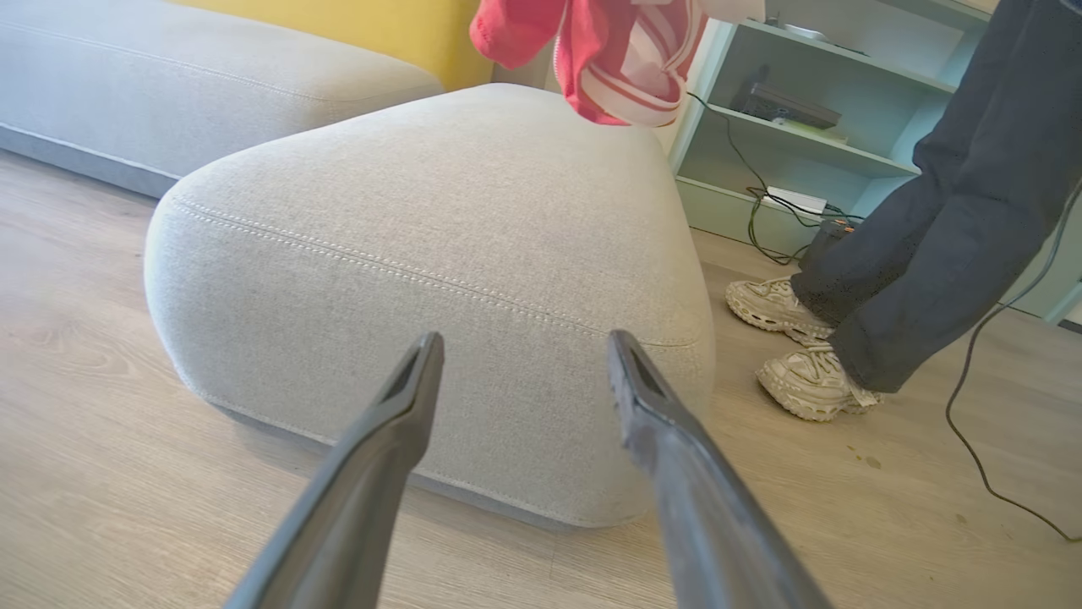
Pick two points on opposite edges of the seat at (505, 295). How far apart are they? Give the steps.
Real span ≈ 51.8 cm
Opposite edges: (187, 176), (713, 374)
Span in the image = √((713 - 187)² + (374 - 176)²) = 562 px
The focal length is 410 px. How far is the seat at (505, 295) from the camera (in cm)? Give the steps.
Distance = focal length × real span / span in the image = 410 × 51.8 / 562 = 37.8 cm
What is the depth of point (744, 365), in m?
0.932
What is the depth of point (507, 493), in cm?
42.7
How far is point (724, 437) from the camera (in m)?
0.736
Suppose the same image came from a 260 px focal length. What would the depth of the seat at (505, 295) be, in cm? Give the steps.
Distance = focal length × real span / span in the image = 260 × 51.8 / 562 = 24.0 cm
